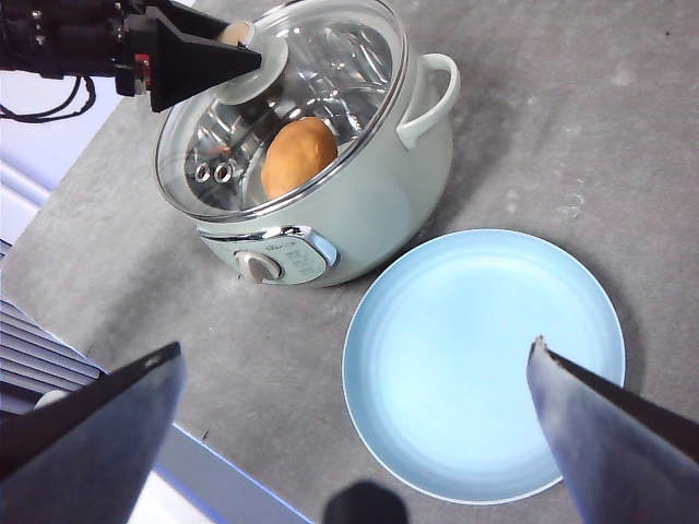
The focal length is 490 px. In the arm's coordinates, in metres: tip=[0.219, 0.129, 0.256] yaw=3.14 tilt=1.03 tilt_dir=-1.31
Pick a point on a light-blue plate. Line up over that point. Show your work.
Light-blue plate: at (445, 326)
Spot straight below the gripper: (498, 498)
Error right in the picture ≈ -0.023 m
Error up in the picture ≈ 0.126 m
Picture right, in the arm's axes = (cos(yaw), sin(yaw)) = (cos(3.14), sin(3.14)) = (-1.000, 0.002)
Picture up, in the arm's axes = (-sin(yaw), cos(yaw)) = (-0.002, -1.000)
Move = error right × picture right + error up × picture up = -0.023 × (-1.000, 0.002) + 0.126 × (-0.002, -1.000) = (0.023, -0.126) m
New position = tip + move = (0.219, 0.129) + (0.023, -0.126) = (0.242, 0.003) m
Length of the move = √(0.023² + (-0.126)²) = 0.128 m
Already lined up (within 0.02 m)? 0.128 ≥ 0.02, so no
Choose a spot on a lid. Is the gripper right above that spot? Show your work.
Lid: at (341, 73)
Spot straight below the gripper: (498, 498)
Error right in the picture ≈ -0.077 m
Error up in the picture ≈ 0.354 m
Picture right, in the arm's axes = (cos(yaw), sin(yaw)) = (cos(3.14), sin(3.14)) = (-1.000, 0.002)
Picture up, in the arm's axes = (-sin(yaw), cos(yaw)) = (-0.002, -1.000)
Move = error right × picture right + error up × picture up = -0.077 × (-1.000, 0.002) + 0.354 × (-0.002, -1.000) = (0.076, -0.354) m
New position = tip + move = (0.219, 0.129) + (0.076, -0.354) = (0.295, -0.225) m
Length of the move = √(0.076² + (-0.354)²) = 0.362 m
Lined up (within 0.02 m)? 0.362 ≥ 0.02, so no
